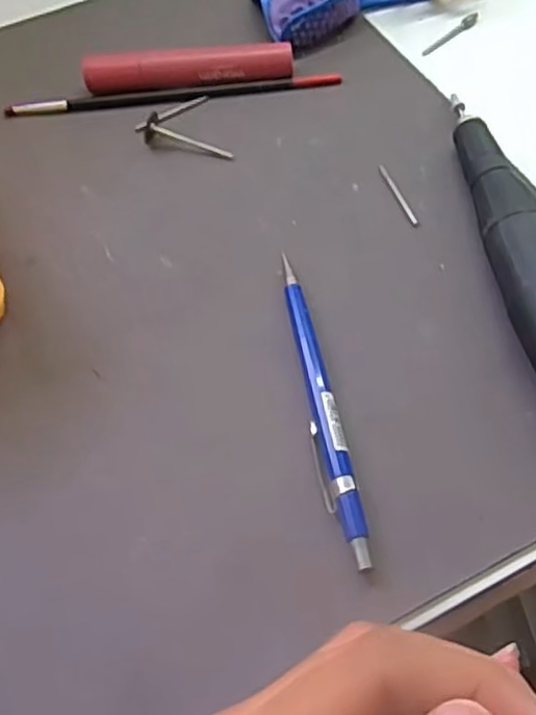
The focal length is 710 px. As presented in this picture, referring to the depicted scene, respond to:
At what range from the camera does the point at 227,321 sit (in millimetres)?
298

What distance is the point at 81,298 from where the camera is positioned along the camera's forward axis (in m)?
0.31

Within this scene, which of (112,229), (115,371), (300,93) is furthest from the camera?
(300,93)

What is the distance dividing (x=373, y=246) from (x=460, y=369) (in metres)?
0.07

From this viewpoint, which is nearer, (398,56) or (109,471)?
(109,471)

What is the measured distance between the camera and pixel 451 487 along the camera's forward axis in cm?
25.3

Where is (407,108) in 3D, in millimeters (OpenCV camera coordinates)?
(70, -123, 358)

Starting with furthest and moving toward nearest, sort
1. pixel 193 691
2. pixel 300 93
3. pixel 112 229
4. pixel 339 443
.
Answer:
pixel 300 93
pixel 112 229
pixel 339 443
pixel 193 691

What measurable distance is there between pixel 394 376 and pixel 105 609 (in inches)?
5.39

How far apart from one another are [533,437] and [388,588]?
0.08m

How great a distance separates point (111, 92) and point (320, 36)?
0.377ft

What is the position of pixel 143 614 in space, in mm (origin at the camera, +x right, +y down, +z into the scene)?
(-41, 85, 234)

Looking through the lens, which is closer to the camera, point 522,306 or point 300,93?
point 522,306

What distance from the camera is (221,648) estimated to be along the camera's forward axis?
0.739ft

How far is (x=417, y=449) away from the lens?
0.865 feet

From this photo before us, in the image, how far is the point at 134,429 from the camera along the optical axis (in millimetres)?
273

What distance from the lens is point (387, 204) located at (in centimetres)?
32.9

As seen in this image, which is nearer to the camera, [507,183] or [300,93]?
[507,183]

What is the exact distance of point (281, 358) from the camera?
0.28 metres

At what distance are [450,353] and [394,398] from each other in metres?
0.03

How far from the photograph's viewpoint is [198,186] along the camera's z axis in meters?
0.34

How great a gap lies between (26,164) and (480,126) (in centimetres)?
21.8

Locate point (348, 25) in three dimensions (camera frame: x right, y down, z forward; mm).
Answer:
(45, -183, 404)
